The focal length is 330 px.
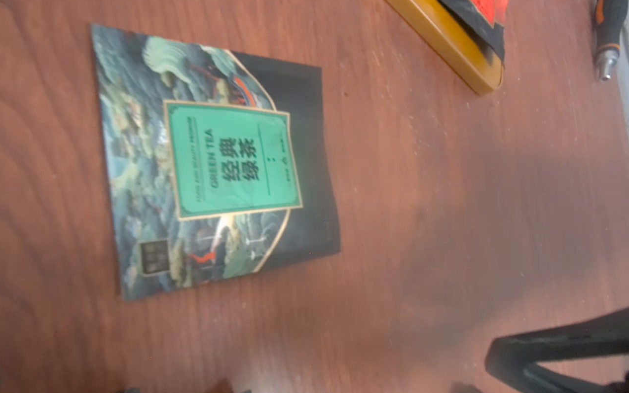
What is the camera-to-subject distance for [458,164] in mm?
228

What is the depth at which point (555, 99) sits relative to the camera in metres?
0.36

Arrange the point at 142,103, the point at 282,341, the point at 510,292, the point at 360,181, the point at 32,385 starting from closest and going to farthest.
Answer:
the point at 32,385, the point at 142,103, the point at 282,341, the point at 360,181, the point at 510,292

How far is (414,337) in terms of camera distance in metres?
0.18

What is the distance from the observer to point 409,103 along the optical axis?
20.5cm

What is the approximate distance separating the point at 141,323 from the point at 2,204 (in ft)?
0.16

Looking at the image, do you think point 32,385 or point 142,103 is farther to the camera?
point 142,103

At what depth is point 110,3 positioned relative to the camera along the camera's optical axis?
109 millimetres

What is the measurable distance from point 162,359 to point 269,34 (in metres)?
0.13

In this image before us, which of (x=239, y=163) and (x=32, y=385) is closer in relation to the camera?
(x=32, y=385)

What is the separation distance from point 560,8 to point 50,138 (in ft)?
1.74

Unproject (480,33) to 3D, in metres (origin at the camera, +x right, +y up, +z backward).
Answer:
(0.112, 0.104, -0.237)

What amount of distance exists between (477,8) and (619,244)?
0.39m

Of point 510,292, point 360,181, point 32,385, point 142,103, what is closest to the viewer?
point 32,385

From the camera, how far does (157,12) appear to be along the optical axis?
11.9cm

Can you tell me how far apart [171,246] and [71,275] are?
0.092 feet

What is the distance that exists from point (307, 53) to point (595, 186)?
42.1cm

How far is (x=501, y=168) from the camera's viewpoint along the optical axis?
0.27m

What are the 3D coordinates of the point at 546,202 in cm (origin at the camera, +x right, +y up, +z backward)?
(21.0, -0.6, -31.2)

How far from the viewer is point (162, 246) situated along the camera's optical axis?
10.4 centimetres

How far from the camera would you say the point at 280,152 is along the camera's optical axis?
0.14m

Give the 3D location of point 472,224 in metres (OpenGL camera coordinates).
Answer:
(0.106, -0.018, -0.228)
